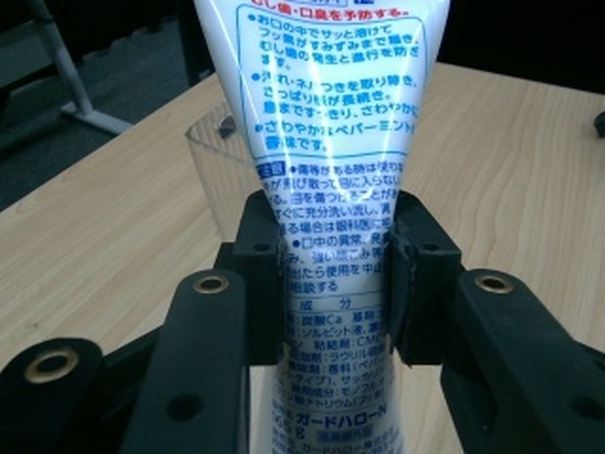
<question>Let me know the depth of the tube seen at (326, 123).
1: 88 millimeters
2: 137 millimeters
3: 57 millimeters
4: 212 millimeters</question>
<answer>1</answer>
<question>Which object lies further away from the lens, point (447, 95) or point (65, 216)?
1: point (65, 216)
2: point (447, 95)</question>
<answer>2</answer>
<question>For this image, determine the depth of point (2, 286).
1: 641 millimeters
2: 62 millimeters
3: 295 millimeters
4: 135 millimeters</question>
<answer>3</answer>
<question>depth of point (227, 114)
1: 130 millimeters
2: 245 millimeters</question>
<answer>2</answer>
<question>Tell me the distance between the camera and point (341, 296).
1: 133 millimeters
2: 91 millimeters</question>
<answer>2</answer>
<question>Depth reading at point (543, 169)?
1: 186 millimeters
2: 370 millimeters
3: 94 millimeters</question>
<answer>2</answer>
<question>what is distance of point (76, 193) to the camera
1: 183 millimeters
2: 259 millimeters
3: 366 millimeters</question>
<answer>3</answer>
